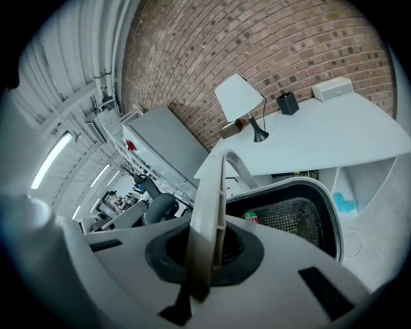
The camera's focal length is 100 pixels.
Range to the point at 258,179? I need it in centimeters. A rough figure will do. 76
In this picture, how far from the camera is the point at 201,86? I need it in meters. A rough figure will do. 0.73
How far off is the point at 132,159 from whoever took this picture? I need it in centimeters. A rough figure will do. 142
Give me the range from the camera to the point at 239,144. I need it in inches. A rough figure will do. 25
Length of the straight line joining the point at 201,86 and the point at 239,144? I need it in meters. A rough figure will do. 0.64
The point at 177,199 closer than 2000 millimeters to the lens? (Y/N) Y
